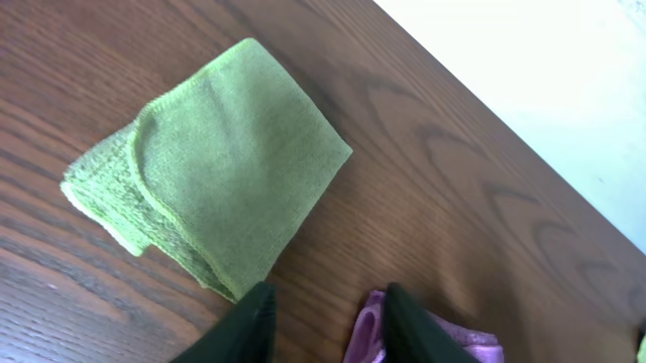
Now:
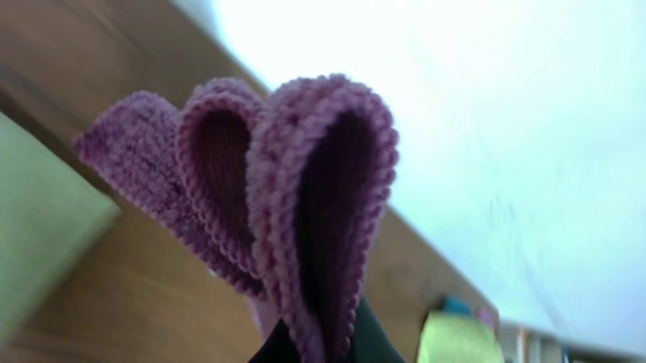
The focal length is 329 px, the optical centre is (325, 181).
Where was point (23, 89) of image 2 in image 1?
[296, 73]
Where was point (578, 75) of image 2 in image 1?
out of view
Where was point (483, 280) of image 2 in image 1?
out of view
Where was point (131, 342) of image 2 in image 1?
[364, 274]
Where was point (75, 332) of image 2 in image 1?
[329, 254]
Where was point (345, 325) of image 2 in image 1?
on the gripper
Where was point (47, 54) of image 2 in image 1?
[308, 49]
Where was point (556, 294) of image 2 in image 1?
out of view
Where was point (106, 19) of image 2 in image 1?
[338, 23]
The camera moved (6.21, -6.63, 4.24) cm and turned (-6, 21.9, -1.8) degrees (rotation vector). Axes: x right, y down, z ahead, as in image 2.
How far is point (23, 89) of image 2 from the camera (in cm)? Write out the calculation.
Same point in image 1: (296, 73)
Lens distortion: small
Without the rotation = (296, 73) rotated by (6, -21.9, 1.8) degrees = (158, 14)
Disparity in x = 158 − 23 = 135 px
Pixels from centre = 158 − 325 = -167 px
Depth = (focal length × move right − pixels from centre × move ahead) ÷ disparity = (329 × 6.21 − (-167) × 4.24) ÷ 135 = (2043.09 − (-708.08)) ÷ 135 = 2751.17 ÷ 135 = 20.4 cm
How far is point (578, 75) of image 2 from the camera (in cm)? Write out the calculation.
Same point in image 1: out of view, so can't triangulate
Depth ≈ 31.5 cm
